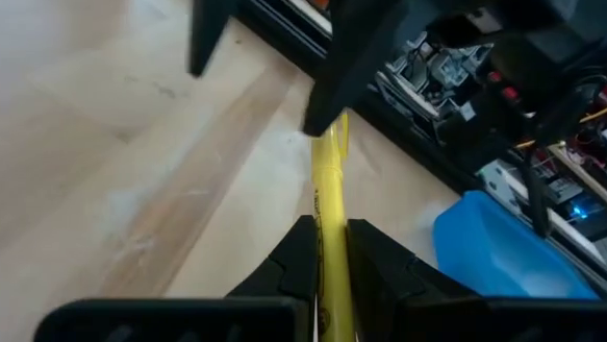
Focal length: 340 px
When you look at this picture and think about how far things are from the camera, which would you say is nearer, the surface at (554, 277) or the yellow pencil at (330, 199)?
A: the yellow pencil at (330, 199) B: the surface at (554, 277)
A: the yellow pencil at (330, 199)
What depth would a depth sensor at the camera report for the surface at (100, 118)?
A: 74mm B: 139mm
B: 139mm
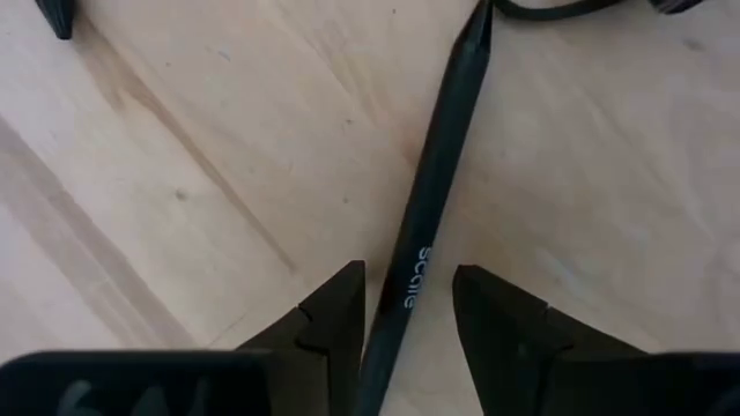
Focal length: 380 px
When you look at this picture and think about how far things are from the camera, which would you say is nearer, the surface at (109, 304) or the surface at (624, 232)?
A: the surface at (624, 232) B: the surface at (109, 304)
A: the surface at (624, 232)
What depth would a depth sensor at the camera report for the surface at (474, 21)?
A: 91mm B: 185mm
A: 91mm
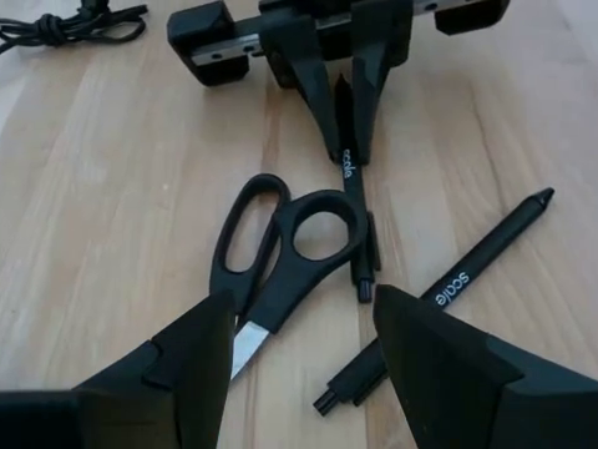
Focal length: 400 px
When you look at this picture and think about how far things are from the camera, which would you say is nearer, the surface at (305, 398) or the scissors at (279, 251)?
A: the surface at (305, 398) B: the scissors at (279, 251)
A: the surface at (305, 398)
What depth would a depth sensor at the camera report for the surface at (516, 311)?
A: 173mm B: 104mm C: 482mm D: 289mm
A: 173mm
